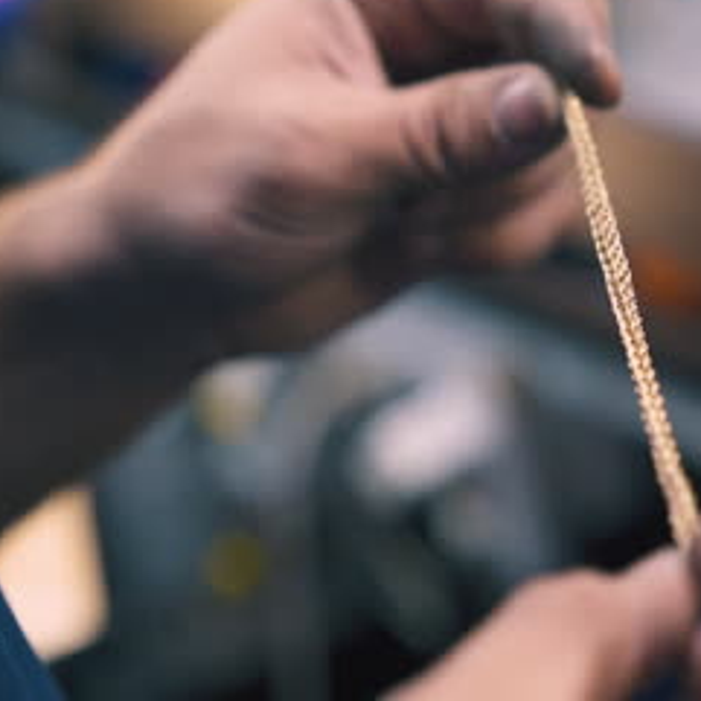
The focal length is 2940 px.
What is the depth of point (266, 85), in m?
0.659
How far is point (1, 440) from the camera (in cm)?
71.0
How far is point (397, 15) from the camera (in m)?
0.642
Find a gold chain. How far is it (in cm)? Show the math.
Location: (629, 327)
Endpoints: (571, 94), (687, 542)
Size in the image = sqrt((687 - 571)^2 + (542 - 94)^2) = 463 px
Real size ≈ 8.5 cm
Depth = focal length * real size / size in the image = 2940 * 8.5 / 463 = 54.0 cm
